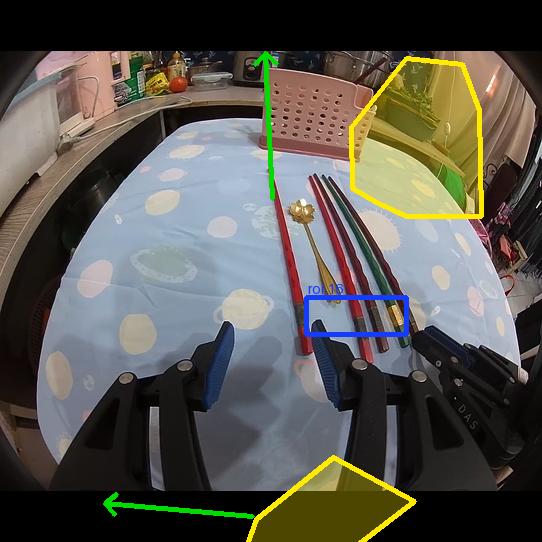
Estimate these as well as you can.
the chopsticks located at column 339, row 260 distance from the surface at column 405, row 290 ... 77 mm
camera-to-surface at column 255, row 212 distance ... 213 mm
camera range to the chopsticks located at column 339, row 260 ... 186 mm
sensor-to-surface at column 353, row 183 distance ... 267 mm
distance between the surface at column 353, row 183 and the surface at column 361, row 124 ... 119 mm
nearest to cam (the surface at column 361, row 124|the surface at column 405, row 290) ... the surface at column 405, row 290
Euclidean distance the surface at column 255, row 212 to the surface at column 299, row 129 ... 184 mm
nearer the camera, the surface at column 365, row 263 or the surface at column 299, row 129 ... the surface at column 365, row 263
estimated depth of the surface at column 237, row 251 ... 183 mm
